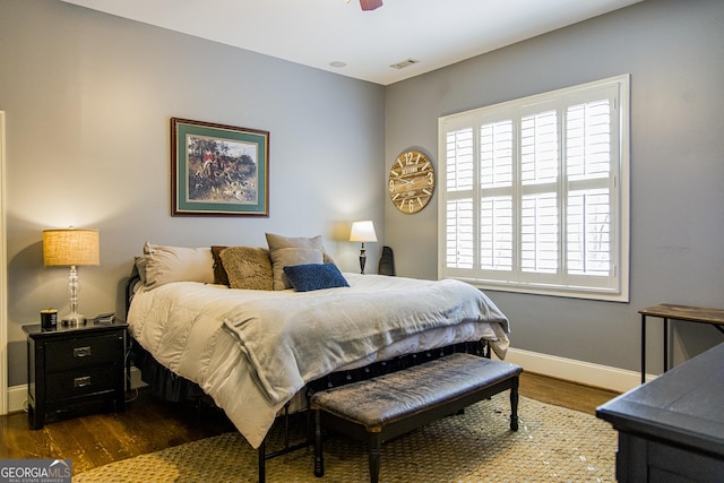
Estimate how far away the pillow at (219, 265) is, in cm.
377.7
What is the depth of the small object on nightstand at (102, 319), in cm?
339.6
